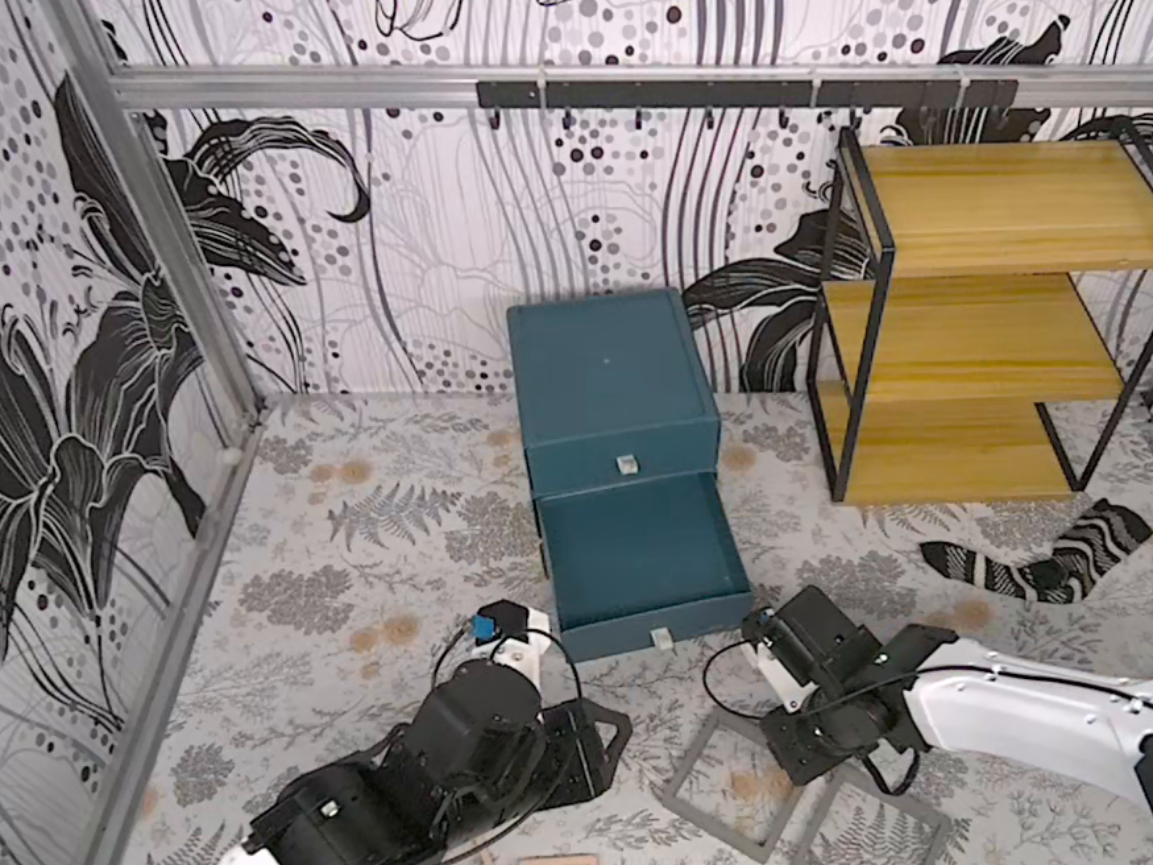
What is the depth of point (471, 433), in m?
1.21
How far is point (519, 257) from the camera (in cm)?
112.0
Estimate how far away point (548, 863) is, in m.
0.86
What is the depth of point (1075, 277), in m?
1.14
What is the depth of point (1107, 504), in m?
1.12
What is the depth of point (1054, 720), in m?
0.55
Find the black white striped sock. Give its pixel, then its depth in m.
(1102, 530), 1.073 m
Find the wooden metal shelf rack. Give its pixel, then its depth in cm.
(988, 317), 108.4 cm
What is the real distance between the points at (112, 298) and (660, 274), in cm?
58.7
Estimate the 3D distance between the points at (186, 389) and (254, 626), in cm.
31.2
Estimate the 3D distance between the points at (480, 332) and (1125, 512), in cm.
78.9
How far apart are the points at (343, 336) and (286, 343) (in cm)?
7.4
